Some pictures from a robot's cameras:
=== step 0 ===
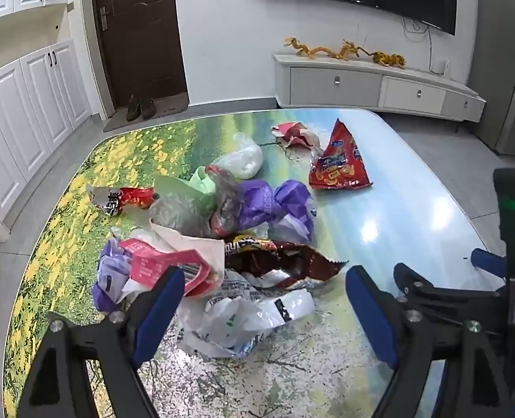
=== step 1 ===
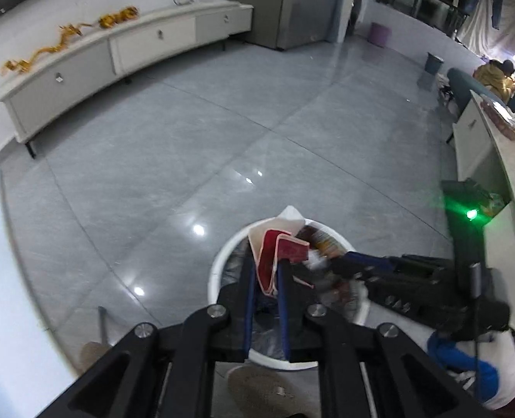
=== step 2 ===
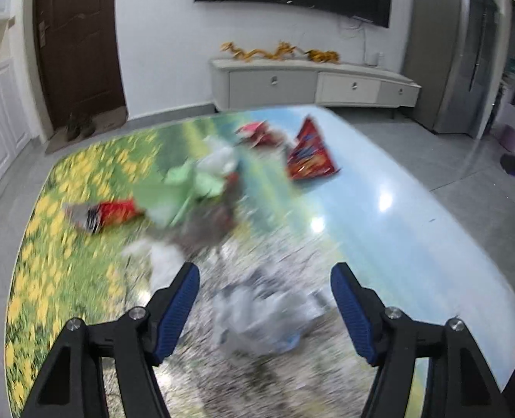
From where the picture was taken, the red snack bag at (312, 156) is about 294 millimeters away.
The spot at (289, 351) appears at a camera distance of 150 millimeters.
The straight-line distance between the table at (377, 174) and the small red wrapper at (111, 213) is 346 millimeters.
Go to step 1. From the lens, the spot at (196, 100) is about 1049 millimeters away.
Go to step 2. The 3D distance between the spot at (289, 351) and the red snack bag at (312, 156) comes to 229 millimeters.
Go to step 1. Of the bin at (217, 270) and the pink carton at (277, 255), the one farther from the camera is the bin.
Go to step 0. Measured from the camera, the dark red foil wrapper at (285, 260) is 174 millimeters away.
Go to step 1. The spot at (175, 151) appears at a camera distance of 836 millimeters.
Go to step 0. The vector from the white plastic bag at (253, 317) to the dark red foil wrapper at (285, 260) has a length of 53 millimeters.
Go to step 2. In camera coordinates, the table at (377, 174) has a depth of 308 millimeters.
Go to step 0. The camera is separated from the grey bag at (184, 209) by 169 millimeters.
